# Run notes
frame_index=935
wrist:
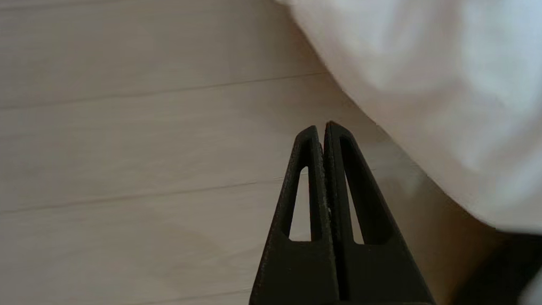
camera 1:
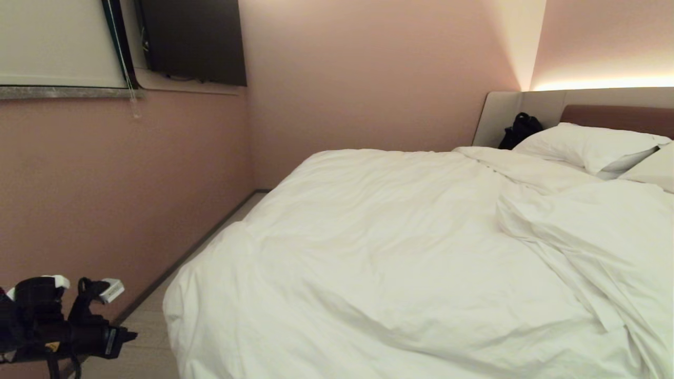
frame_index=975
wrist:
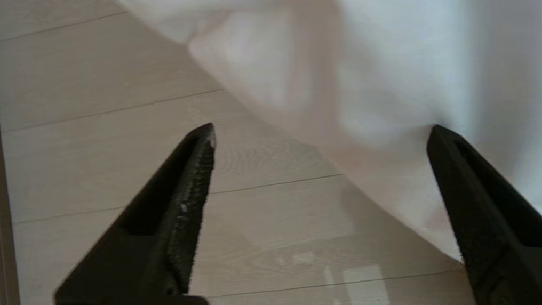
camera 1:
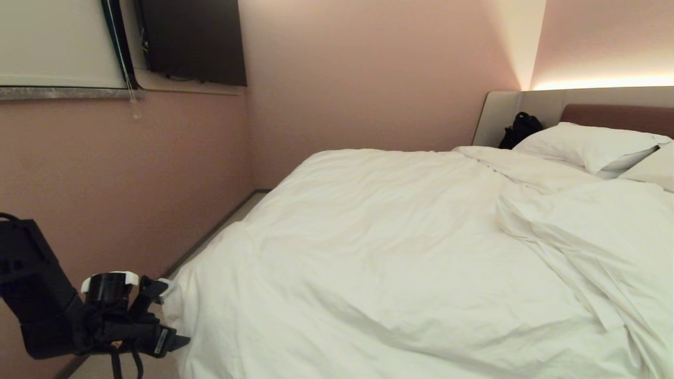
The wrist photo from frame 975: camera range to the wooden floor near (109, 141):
71.7 cm
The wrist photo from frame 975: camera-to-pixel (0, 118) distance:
76.9 cm
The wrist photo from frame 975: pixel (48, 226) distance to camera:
76.0 cm
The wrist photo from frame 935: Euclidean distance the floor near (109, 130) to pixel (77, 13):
23.8 cm
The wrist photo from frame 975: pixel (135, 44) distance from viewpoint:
69.6 cm
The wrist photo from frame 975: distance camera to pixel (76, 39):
71.5 cm
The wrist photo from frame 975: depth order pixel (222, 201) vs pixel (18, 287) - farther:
Pixel (18, 287)
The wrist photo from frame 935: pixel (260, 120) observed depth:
65.8 cm
